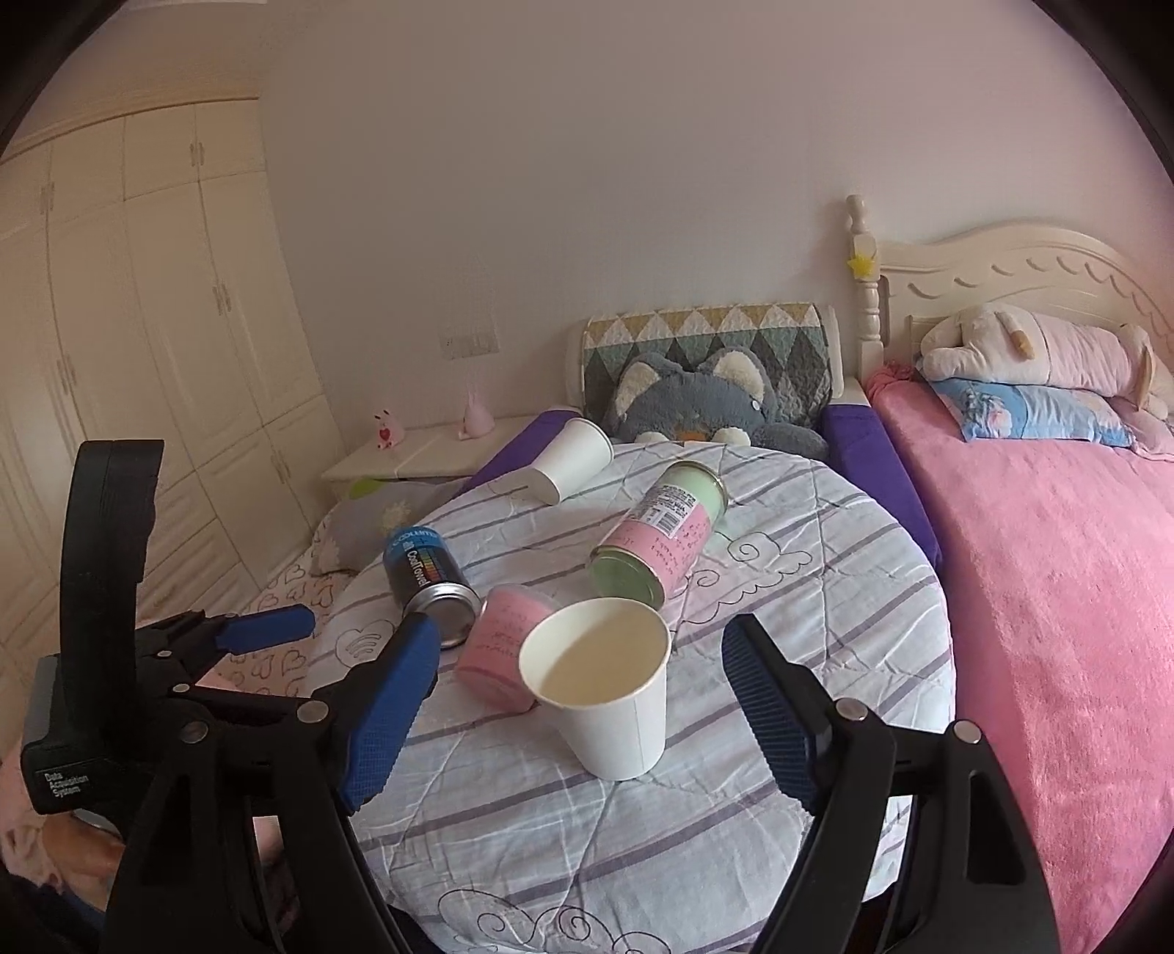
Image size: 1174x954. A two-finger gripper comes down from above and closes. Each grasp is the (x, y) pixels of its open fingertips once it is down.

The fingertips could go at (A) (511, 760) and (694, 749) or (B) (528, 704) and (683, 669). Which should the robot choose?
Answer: B

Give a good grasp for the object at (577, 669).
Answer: [[526, 720], [689, 674]]

